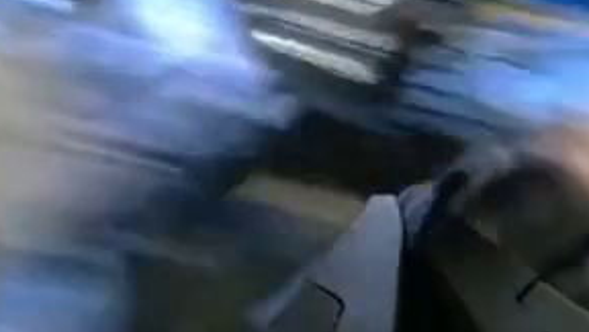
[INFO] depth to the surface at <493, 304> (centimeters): 6.9
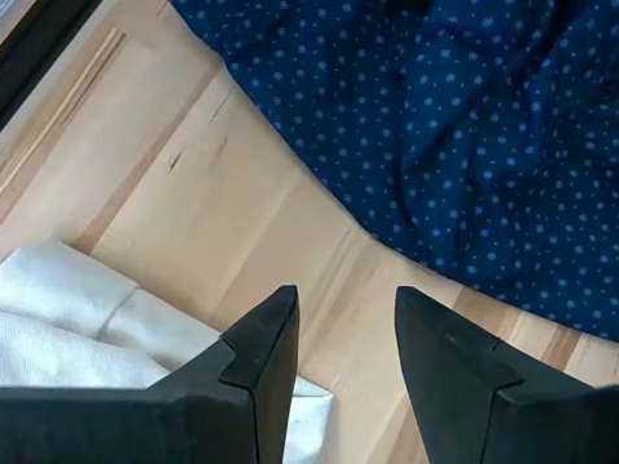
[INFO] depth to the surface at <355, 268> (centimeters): 27.8
